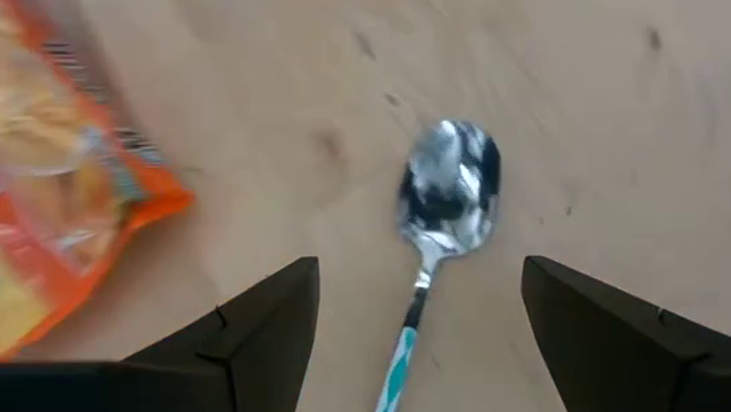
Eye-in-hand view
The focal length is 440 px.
Depth to pixel x=252, y=124, please.
Answer: 7.5 inches
Work out how far pixel x=416, y=133 is from the camera's viewpoint.
Answer: 6.9 inches
In this picture, how far from the camera is pixel x=85, y=12?
Answer: 8.5 inches
I want to know how far pixel x=275, y=208 is from the camera.
Answer: 7.3 inches
Depth of pixel x=378, y=277 from the viewer?
Answer: 6.8 inches
